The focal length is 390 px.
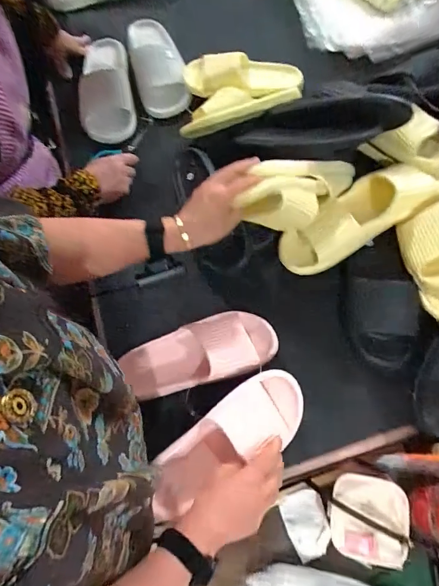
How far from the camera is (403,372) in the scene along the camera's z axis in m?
0.59

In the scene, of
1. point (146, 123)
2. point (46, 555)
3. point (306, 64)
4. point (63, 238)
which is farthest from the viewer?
point (306, 64)

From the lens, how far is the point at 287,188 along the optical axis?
53.3 centimetres

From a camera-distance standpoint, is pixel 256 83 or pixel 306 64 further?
pixel 306 64

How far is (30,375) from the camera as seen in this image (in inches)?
11.34

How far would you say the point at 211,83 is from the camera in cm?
76.8

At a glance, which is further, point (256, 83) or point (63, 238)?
point (256, 83)

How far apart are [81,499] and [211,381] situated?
33.0 cm

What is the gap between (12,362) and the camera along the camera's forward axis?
261 mm

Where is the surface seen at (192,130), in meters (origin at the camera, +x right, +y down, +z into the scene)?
(-0.053, -0.316, 0.751)

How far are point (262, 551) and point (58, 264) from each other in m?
0.55

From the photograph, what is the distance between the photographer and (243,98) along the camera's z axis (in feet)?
2.35

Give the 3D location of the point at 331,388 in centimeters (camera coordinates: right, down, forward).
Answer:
(18.0, 15.3, 61.7)

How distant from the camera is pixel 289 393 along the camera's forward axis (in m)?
0.55

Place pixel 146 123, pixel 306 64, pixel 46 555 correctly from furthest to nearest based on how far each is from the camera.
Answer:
pixel 306 64, pixel 146 123, pixel 46 555

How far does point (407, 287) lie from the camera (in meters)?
0.60

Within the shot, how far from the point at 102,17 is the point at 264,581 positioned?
3.750 feet

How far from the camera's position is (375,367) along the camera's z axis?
1.993 feet

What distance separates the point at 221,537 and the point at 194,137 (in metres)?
0.67

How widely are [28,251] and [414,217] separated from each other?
21.75 inches

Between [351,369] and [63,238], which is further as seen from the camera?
[351,369]

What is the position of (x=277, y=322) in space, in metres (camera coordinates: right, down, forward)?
(0.099, 0.049, 0.655)

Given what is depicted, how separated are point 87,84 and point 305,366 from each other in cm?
71.4
